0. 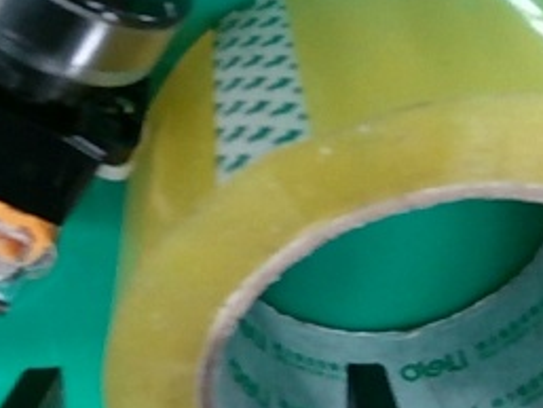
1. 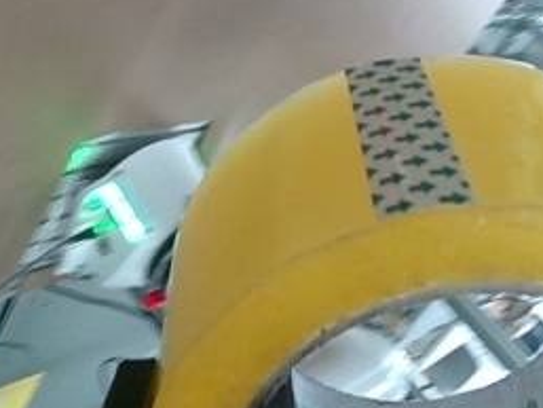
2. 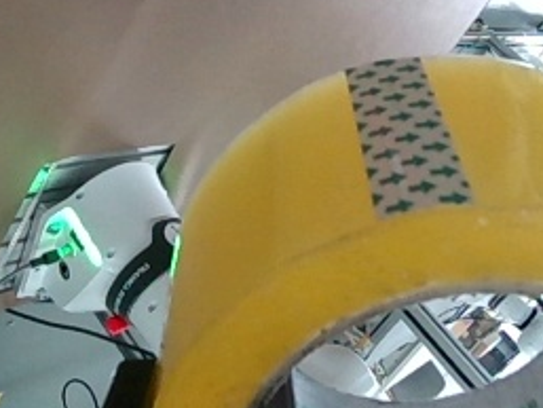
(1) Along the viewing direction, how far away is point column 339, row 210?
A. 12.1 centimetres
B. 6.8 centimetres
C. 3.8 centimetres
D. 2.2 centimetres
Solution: A.
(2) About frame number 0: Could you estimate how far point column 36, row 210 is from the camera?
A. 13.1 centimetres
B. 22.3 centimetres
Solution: A.
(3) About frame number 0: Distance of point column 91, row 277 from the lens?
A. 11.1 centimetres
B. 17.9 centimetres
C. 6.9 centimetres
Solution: B.
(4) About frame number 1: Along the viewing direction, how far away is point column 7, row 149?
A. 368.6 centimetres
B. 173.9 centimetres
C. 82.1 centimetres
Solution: C.
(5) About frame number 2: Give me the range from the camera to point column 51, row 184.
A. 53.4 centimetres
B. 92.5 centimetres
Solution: B.
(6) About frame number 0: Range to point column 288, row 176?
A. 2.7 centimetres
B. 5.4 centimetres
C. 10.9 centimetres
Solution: C.
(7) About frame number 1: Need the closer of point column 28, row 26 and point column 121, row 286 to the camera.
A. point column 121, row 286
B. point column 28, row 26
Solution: B.
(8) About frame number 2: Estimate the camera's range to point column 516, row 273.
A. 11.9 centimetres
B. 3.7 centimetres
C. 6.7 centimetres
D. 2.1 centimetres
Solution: A.
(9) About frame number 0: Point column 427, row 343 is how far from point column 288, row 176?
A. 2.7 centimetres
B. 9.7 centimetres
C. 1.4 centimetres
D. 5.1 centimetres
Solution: B.
